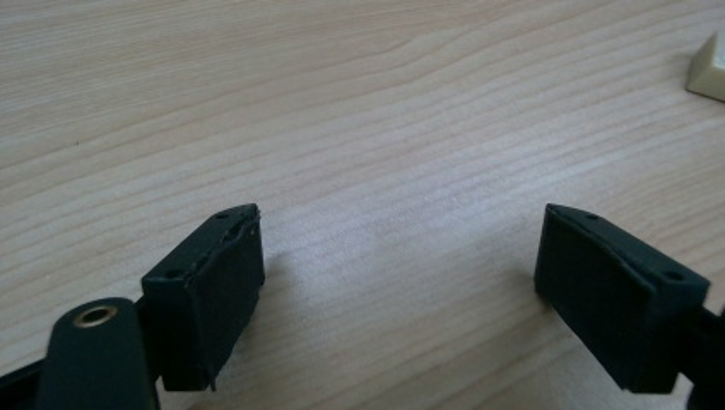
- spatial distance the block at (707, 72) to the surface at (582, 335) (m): 0.117
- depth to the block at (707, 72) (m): 0.129
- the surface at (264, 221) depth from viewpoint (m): 0.112
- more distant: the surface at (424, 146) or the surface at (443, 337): surface at (424, 146)
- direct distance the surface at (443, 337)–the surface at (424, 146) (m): 0.062
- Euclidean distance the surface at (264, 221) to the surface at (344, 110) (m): 0.050
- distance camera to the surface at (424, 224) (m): 0.111
